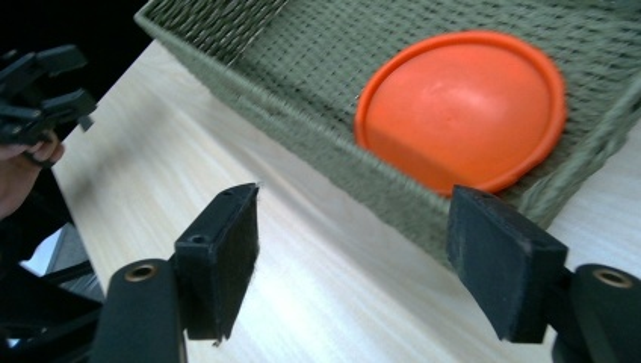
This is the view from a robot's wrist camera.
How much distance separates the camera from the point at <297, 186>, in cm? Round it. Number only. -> 31
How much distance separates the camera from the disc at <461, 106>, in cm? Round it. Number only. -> 25
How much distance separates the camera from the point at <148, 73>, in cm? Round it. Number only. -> 52
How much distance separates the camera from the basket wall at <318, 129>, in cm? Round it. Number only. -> 17
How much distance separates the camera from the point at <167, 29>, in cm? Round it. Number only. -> 35
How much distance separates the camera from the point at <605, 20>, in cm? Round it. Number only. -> 25
